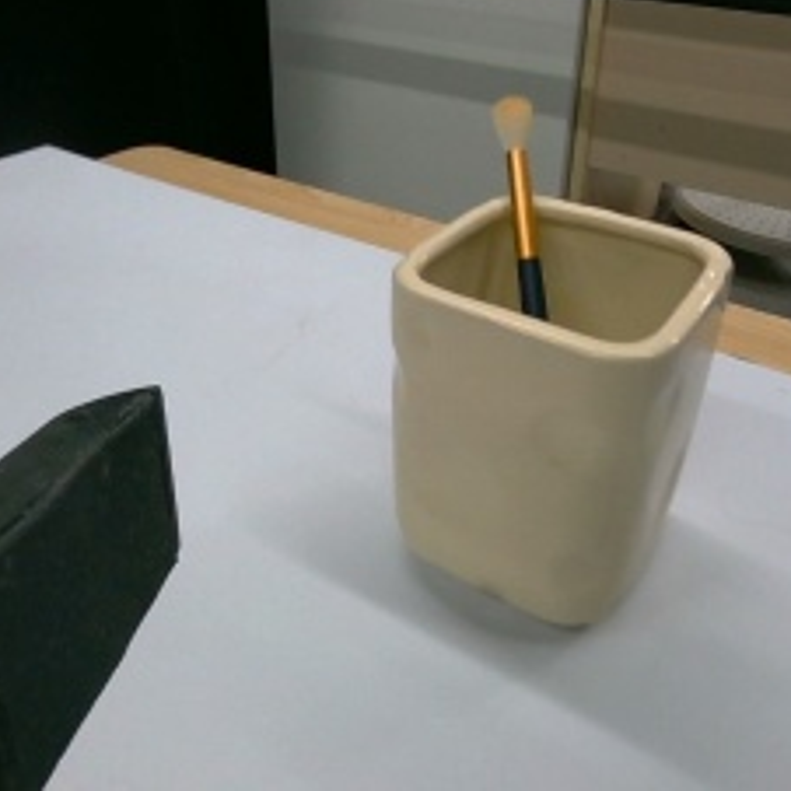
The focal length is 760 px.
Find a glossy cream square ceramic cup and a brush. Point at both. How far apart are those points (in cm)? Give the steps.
Glossy cream square ceramic cup: at (544, 407), depth ≈ 19.1 cm
Brush: at (512, 110), depth ≈ 24.1 cm
Gap in the image plane ≈ 9.2 cm
Depth gap = 24.1 - 19.1 = 5.0 cm
Distance = √(gap in the image plane² + depth gap²) = √(9.2² + 5.0²) = 10.5 cm
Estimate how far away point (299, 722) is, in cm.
21.2
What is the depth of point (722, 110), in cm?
131.1
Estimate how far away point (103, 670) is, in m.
0.077
